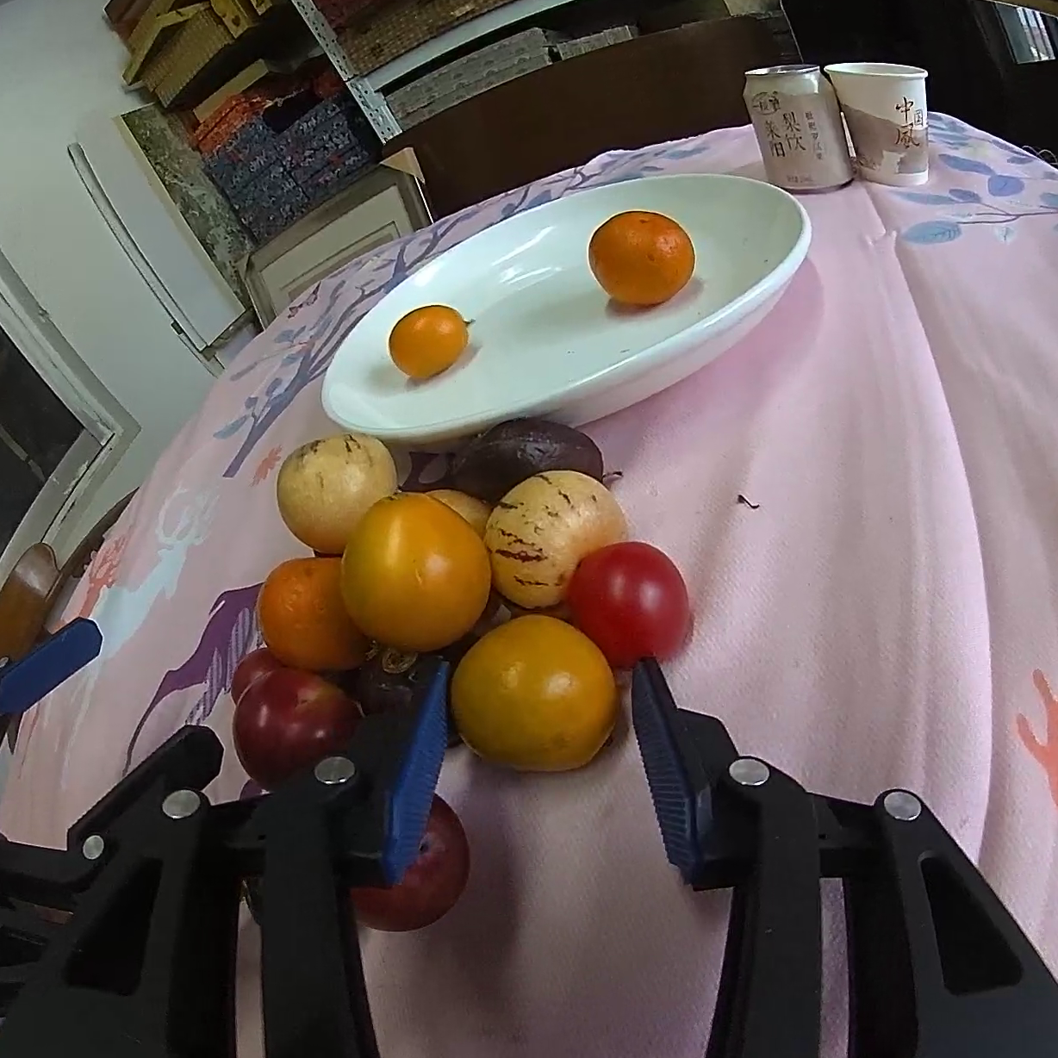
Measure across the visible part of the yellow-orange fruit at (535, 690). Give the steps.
True span ≈ 3.6 cm
Opposite edges: (535, 614), (535, 772)
Span in the image = 772 - 614 = 158 px
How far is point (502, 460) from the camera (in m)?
0.15
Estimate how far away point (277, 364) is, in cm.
46.0
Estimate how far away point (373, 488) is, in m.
0.16
